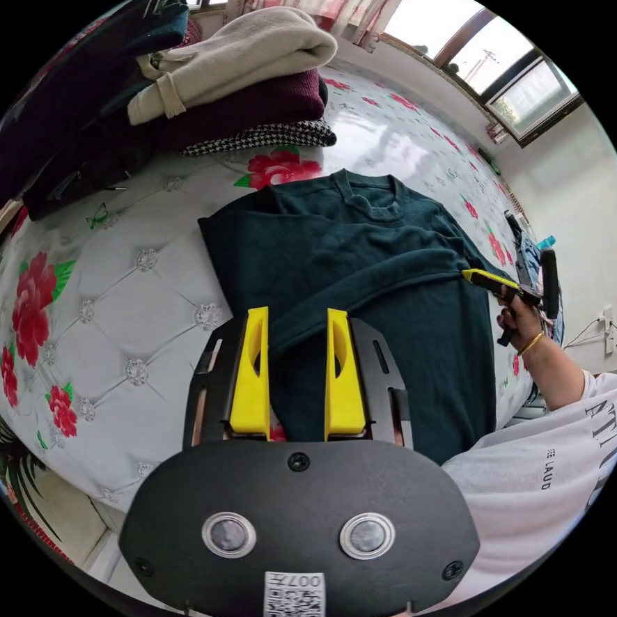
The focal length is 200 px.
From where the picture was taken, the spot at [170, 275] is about 21.0 cm away.
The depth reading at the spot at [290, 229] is 25.1 cm.
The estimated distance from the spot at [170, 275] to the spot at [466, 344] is 50.4 cm.
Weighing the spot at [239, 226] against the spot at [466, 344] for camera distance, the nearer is the spot at [239, 226].
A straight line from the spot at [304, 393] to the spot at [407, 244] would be 28.9 cm long.
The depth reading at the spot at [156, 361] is 18.6 cm.
